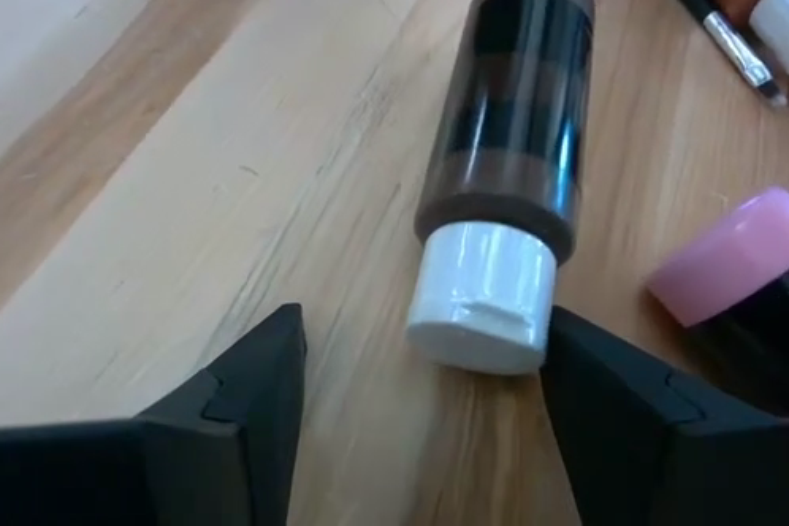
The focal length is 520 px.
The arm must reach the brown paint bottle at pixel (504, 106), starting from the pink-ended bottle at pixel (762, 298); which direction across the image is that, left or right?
Left
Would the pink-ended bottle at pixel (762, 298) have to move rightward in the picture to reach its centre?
No
